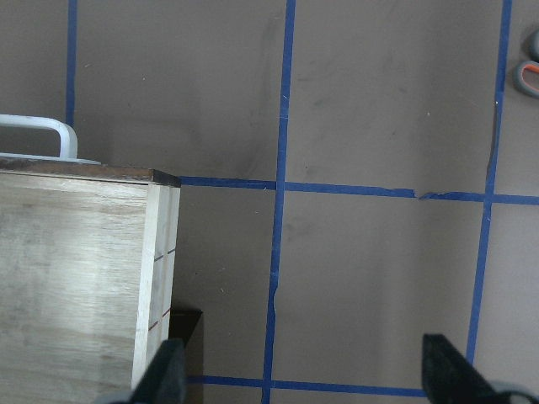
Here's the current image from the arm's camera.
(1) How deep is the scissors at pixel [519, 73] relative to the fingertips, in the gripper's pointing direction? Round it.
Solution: 28 centimetres along the approach axis.
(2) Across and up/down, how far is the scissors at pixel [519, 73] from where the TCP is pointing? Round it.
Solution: Just 25 centimetres right and 17 centimetres up.
